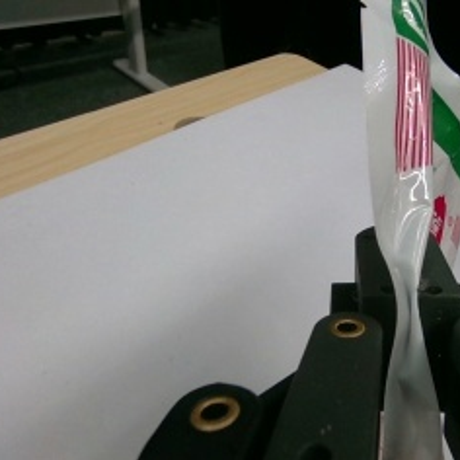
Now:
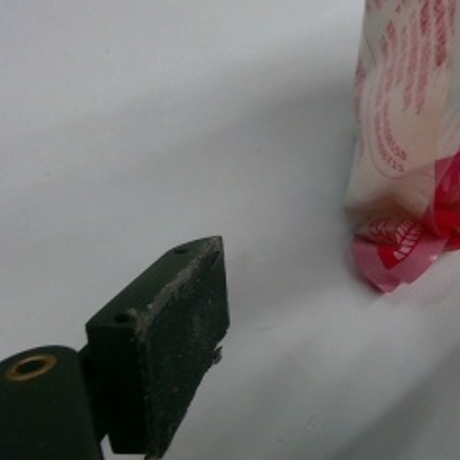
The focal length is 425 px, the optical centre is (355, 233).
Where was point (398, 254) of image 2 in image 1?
moved
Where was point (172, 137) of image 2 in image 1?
out of view
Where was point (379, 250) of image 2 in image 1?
moved
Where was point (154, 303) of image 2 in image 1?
on the gripper
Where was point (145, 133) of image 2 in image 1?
out of view
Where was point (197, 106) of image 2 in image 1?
out of view
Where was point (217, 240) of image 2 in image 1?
on the gripper
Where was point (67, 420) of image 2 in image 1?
on the gripper
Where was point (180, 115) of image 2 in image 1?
out of view
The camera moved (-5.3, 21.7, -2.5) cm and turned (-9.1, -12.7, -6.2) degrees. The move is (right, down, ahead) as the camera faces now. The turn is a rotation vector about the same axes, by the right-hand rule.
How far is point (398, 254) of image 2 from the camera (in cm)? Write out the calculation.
In image 1: it moved, so can't triangulate
Depth by eye ~ 13.0 cm
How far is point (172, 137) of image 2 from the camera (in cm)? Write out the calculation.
In image 1: out of view, so can't triangulate
Depth by eye ~ 17.5 cm
